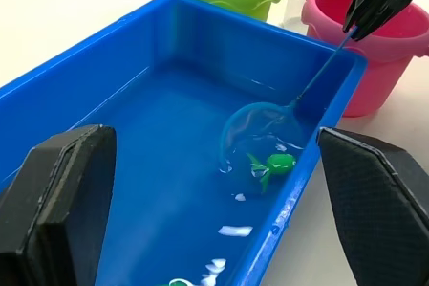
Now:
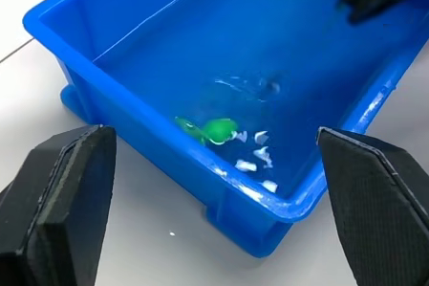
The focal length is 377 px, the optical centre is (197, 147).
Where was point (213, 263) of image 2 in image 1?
out of view
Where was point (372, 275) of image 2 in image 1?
on the gripper
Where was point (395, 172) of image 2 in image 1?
on the gripper
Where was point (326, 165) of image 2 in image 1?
on the gripper
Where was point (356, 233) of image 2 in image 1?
on the gripper
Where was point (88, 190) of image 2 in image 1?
on the gripper
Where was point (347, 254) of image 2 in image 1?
on the gripper
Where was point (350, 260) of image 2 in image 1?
on the gripper
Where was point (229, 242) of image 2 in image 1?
out of view
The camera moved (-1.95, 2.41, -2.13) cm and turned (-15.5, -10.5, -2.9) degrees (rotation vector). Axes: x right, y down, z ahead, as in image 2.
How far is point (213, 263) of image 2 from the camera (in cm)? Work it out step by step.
In image 1: out of view, so can't triangulate
Depth: about 21.9 cm
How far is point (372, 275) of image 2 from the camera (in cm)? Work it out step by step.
In image 1: it moves with the camera, so can't triangulate
Depth: about 7.1 cm
